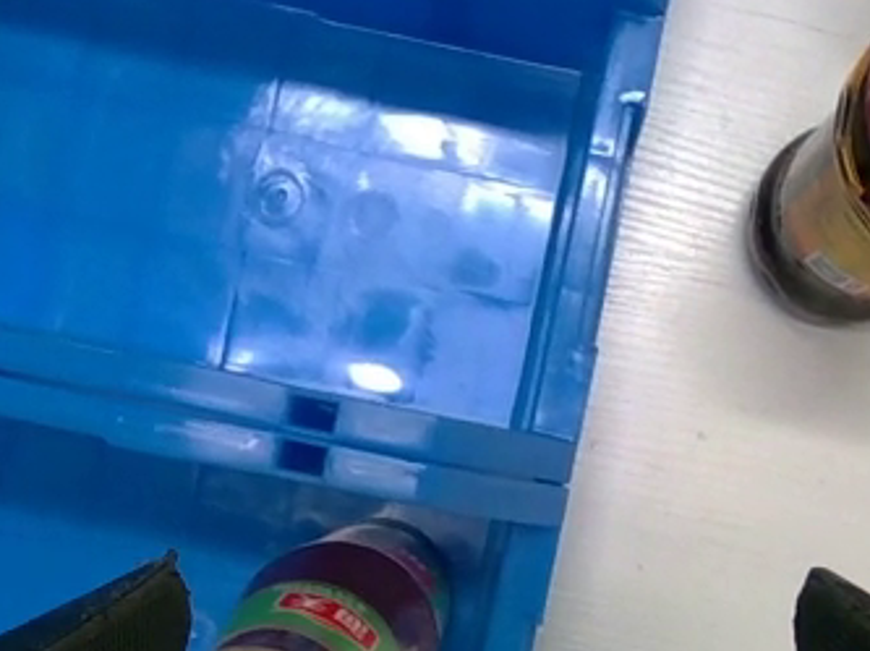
**Should you shift left or right to be lined up with the yellow-capped bottle?**
Left, judging by the image.

**Should you shift left or right to be lined up with the blue bin near x=244, y=129?**
Left, judging by the image.

**Tell me how much farther the gripper must advance to line up with the blue bin near x=244, y=129.**
It's 231 mm.

**How much farther forward along the gripper's axis is the yellow-capped bottle than the fingertips?**
22 mm along the approach axis.

